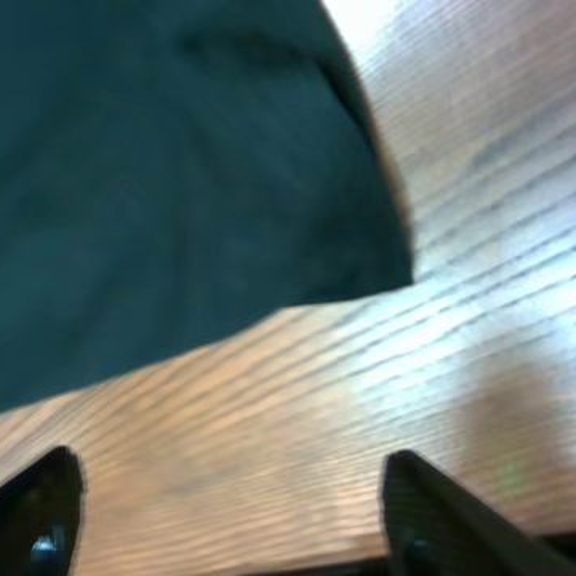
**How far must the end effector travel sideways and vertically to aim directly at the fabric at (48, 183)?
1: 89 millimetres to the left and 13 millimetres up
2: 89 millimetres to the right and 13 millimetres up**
1

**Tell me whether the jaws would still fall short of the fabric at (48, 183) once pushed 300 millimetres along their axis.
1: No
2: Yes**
1

